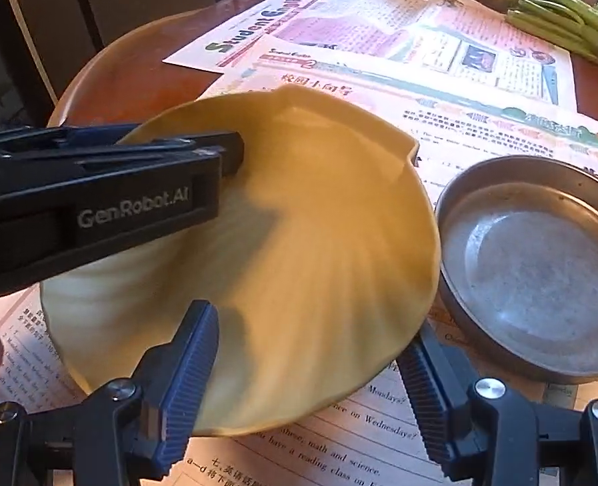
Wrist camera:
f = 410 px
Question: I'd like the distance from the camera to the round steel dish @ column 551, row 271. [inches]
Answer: 7.2 in

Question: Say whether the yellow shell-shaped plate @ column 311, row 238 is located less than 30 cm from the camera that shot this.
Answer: Yes

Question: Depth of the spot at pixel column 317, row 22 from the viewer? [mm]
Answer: 384 mm

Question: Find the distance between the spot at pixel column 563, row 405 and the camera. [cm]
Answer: 14.1 cm

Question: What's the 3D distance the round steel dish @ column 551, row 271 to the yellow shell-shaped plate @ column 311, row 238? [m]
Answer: 0.132 m

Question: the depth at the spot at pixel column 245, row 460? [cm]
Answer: 14.7 cm

